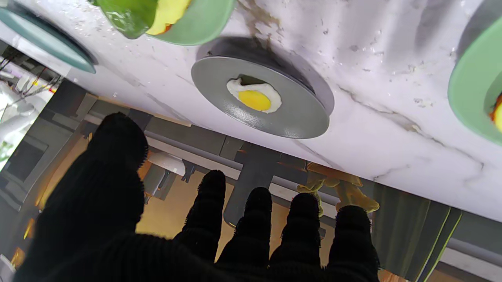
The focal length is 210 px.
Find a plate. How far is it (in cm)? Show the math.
Pixel: (299, 122)
Endpoints: (191, 74), (328, 120)
Apparent size = sqrt((328 - 191)^2 + (120 - 74)^2) = 145 px
True size: about 17.3 cm
Depth = focal length * true size / apparent size = 210 * 17.3 / 145 = 25.1 cm
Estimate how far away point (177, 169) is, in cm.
62.4
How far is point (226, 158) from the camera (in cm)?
58.1
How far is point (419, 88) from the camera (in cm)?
16.4
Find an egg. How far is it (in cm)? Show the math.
Pixel: (259, 96)
Endpoints: (227, 88), (281, 101)
Apparent size = sqrt((281 - 227)^2 + (101 - 88)^2) = 56 px
True size: about 7.5 cm
Depth = focal length * true size / apparent size = 210 * 7.5 / 56 = 28.1 cm
